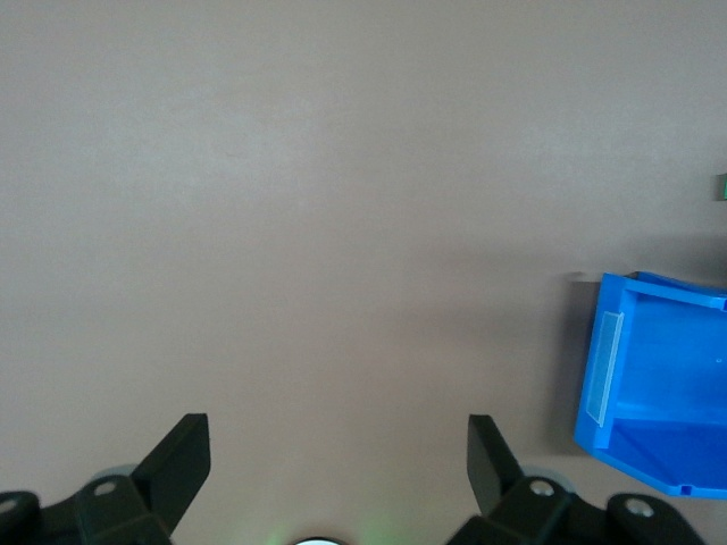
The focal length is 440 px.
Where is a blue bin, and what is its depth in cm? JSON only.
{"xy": [652, 413], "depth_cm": 64.2}
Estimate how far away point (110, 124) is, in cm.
58.1
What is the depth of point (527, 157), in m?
0.581
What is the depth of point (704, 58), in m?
0.556
